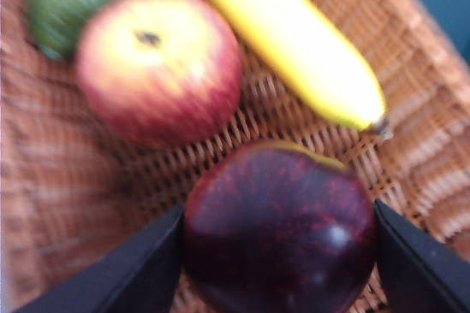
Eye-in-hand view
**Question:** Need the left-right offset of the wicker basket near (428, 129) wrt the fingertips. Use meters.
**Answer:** right 0.068

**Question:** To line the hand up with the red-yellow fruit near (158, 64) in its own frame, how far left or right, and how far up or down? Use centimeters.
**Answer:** left 4.9, then up 3.8

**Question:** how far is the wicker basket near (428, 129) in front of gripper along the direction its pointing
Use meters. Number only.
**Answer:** 0.063

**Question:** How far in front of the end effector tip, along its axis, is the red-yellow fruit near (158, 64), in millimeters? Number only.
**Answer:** 46

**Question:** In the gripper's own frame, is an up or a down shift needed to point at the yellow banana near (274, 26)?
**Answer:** up

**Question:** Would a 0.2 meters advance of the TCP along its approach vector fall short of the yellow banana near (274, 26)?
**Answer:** No.

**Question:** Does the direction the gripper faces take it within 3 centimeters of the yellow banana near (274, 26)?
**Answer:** No.

